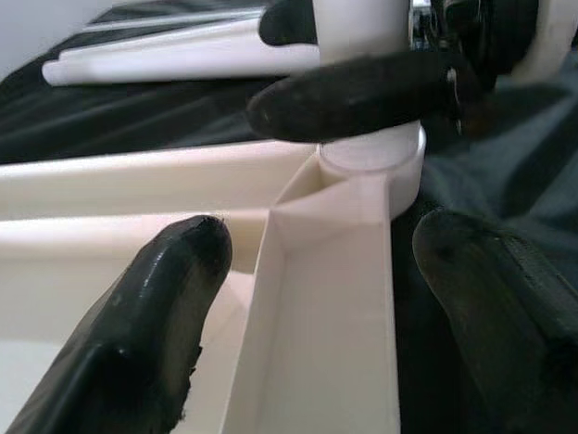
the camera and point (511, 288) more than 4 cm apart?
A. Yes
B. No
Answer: A
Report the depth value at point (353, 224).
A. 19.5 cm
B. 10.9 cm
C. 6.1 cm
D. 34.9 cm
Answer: A
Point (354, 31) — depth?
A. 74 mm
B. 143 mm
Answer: B
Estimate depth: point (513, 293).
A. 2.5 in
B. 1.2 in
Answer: A
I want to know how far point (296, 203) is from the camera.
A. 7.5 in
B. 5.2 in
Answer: A
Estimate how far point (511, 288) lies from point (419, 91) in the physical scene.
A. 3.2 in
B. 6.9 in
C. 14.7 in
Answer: A
